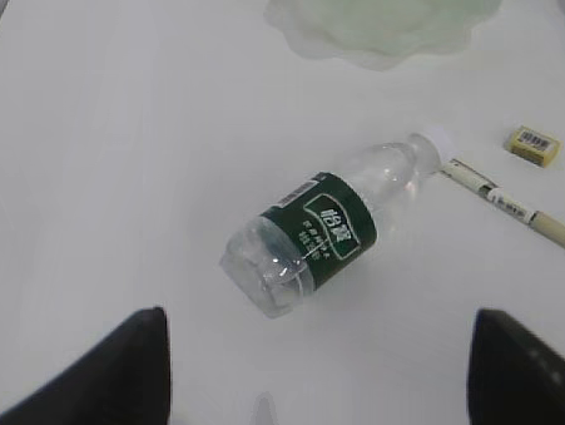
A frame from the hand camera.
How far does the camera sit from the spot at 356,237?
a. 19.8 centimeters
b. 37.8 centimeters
b
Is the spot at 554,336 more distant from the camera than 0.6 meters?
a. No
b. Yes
a
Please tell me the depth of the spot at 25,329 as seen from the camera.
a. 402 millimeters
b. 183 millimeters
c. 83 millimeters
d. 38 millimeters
a
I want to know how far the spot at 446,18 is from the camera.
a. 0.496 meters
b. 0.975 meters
a
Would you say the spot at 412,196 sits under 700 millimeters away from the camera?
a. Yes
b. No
a
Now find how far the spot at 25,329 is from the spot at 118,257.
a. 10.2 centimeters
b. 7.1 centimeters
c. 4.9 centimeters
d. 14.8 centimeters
b
